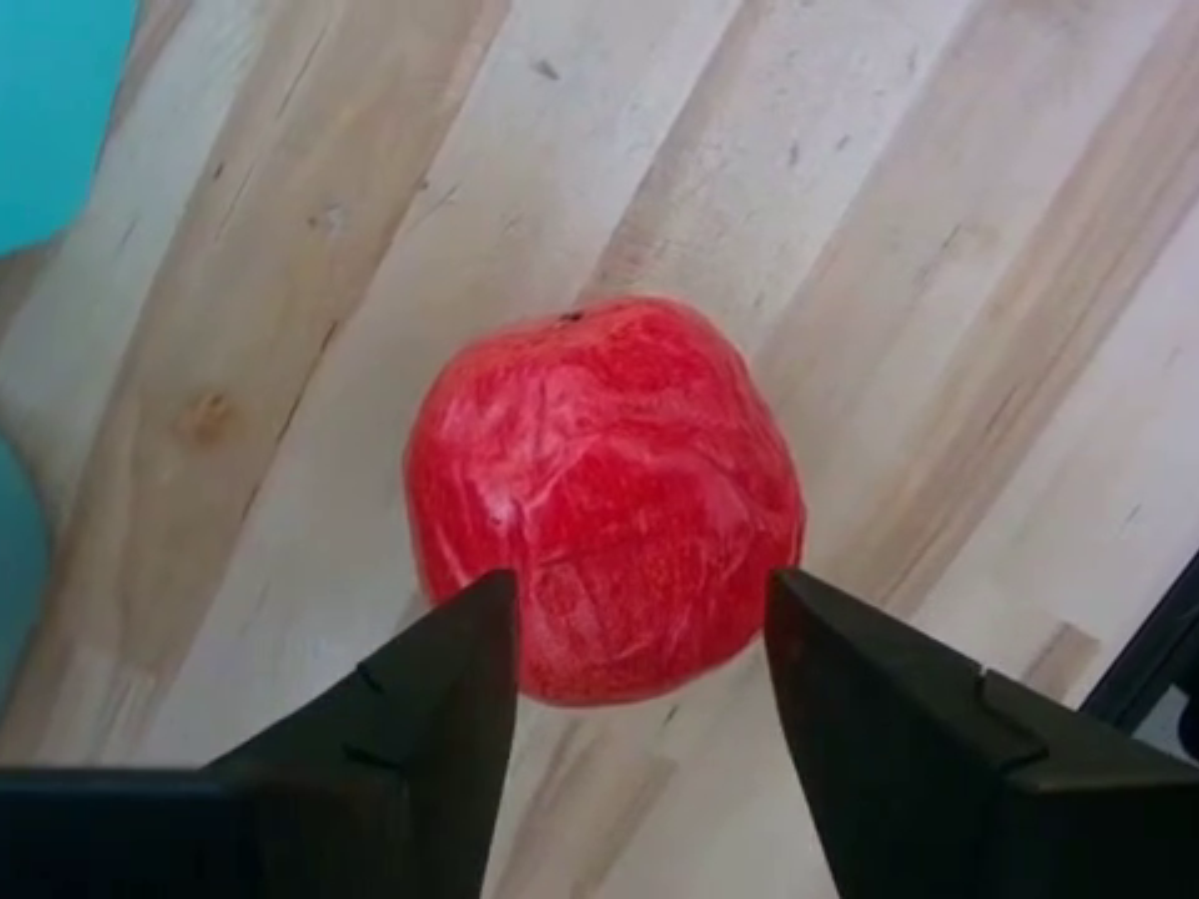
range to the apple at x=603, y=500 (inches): 5.1
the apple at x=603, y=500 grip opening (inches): 2.7
